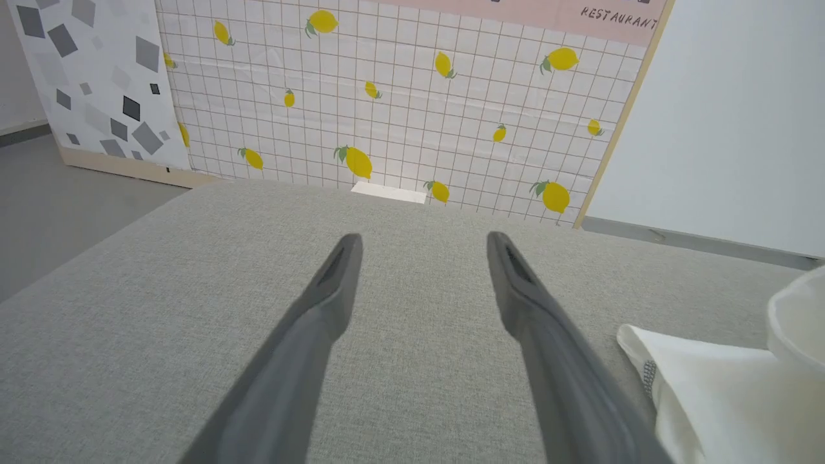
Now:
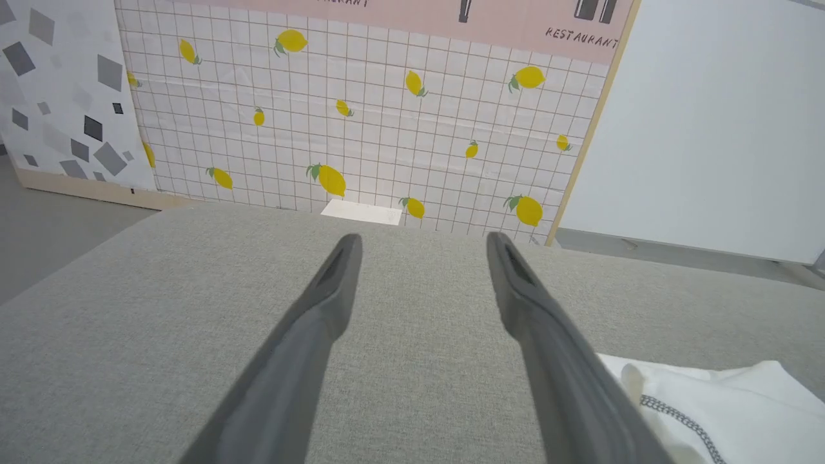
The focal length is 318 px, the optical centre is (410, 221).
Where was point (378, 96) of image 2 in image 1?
[407, 78]
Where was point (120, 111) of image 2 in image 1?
[157, 91]
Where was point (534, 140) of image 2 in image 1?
[564, 124]
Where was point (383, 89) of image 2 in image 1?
[412, 71]
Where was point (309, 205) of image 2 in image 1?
[335, 187]
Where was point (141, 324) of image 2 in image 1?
[195, 283]
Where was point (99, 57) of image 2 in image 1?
[137, 38]
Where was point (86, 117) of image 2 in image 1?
[125, 97]
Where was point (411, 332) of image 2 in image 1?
[446, 301]
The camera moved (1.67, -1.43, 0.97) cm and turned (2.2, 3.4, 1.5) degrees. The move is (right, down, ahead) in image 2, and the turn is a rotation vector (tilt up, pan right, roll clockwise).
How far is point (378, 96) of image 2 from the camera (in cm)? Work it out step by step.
Same point in image 1: (407, 78)
Lens distortion: small
Without the rotation = (407, 78) rotated by (-2.2, -3.4, -1.5) degrees = (385, 92)
Shift in x = 385 − 378 = 7 px, too small to triangulate
Depth by eye ≈ 83.6 cm
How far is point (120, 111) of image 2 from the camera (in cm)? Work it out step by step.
Same point in image 1: (157, 91)
Lens distortion: too large to triangulate
Depth by eye ≈ 89.6 cm
